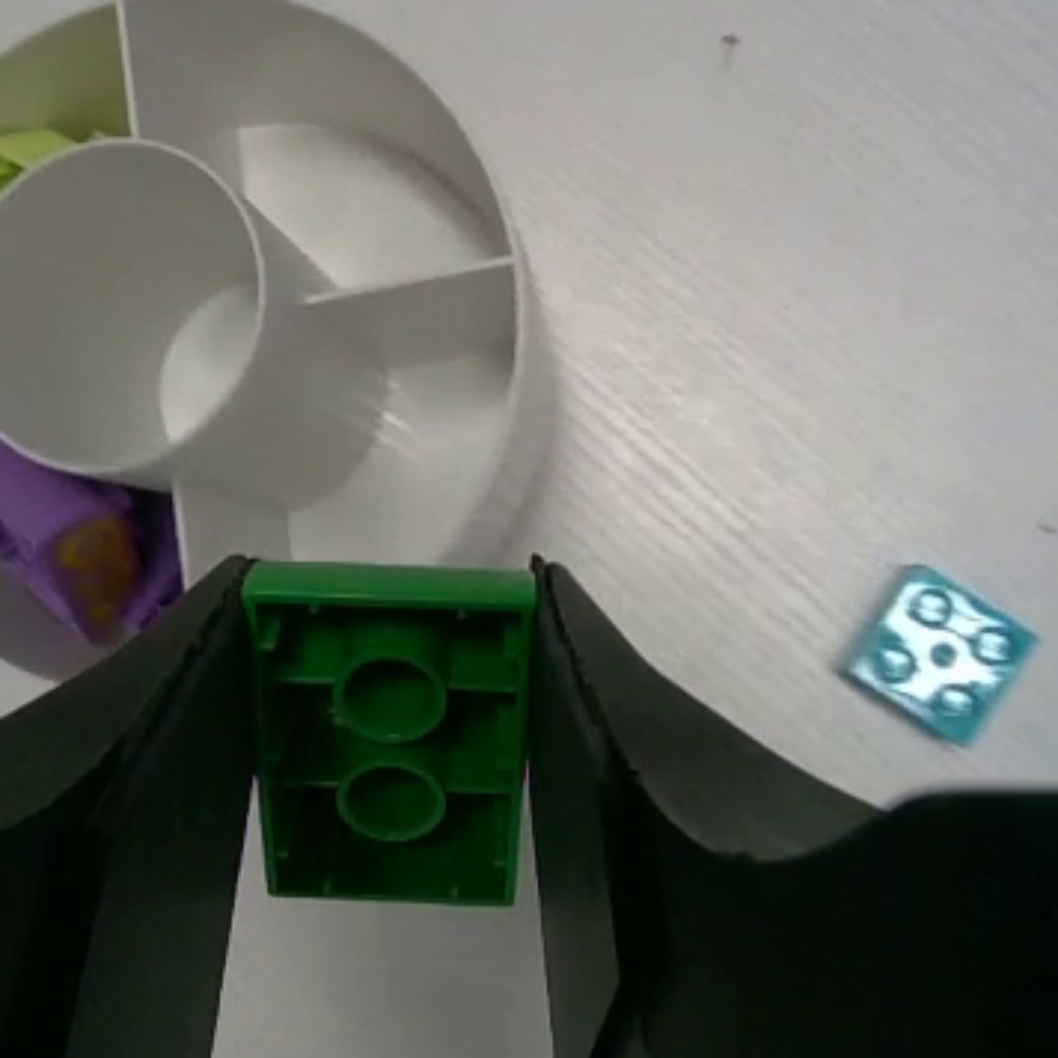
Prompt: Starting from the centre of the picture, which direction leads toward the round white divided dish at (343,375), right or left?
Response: left

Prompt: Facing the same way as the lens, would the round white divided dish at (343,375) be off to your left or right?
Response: left

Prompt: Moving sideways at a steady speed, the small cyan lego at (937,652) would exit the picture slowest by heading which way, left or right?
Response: left

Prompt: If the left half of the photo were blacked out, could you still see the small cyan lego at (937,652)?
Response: yes

